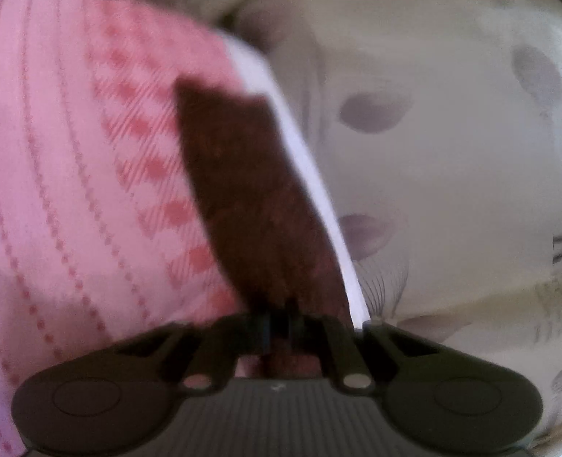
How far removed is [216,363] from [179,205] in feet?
0.249

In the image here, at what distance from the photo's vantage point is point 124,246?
89 millimetres

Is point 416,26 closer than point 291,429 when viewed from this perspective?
No

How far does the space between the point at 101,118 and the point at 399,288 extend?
1.172 ft

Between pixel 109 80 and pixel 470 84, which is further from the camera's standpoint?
pixel 470 84

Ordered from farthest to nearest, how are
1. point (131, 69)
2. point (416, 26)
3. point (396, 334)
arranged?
point (416, 26)
point (131, 69)
point (396, 334)

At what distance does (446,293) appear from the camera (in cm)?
31.0

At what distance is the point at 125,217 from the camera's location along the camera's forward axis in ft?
0.303

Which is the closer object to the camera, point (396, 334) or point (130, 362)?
point (130, 362)

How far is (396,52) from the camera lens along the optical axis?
241 mm

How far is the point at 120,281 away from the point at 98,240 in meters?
0.017

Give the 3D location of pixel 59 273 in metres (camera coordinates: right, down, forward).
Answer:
(-0.070, 0.013, 0.064)

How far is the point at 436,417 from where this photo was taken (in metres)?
0.040

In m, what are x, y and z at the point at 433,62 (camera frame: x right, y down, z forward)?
(0.177, -0.195, 0.235)

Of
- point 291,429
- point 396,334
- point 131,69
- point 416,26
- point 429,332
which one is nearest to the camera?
point 291,429

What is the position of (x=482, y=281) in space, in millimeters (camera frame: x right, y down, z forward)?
(281, 71, 295)

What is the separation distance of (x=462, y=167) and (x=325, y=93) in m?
0.194

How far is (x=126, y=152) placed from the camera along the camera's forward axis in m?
0.100

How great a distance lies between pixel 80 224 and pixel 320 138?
0.298 meters

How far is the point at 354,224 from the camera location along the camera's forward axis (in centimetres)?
33.6

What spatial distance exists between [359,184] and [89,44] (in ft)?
1.033

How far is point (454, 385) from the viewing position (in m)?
0.049

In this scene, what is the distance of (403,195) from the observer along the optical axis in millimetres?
317
